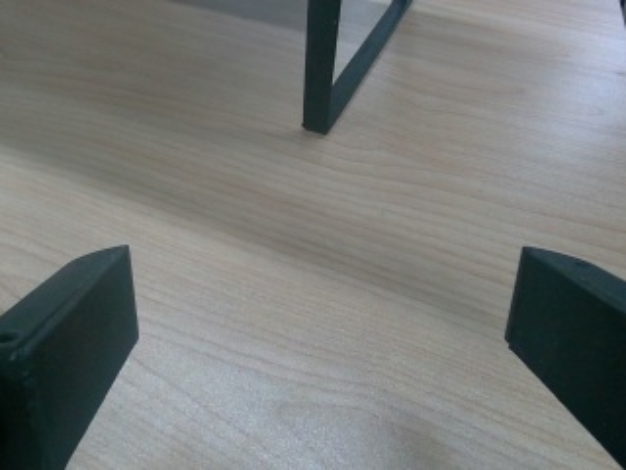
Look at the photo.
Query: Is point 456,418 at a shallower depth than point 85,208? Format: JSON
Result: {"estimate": true}
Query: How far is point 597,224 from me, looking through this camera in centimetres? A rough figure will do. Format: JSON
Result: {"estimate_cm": 17}
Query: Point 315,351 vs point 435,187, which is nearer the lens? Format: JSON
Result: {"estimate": "point 315,351"}
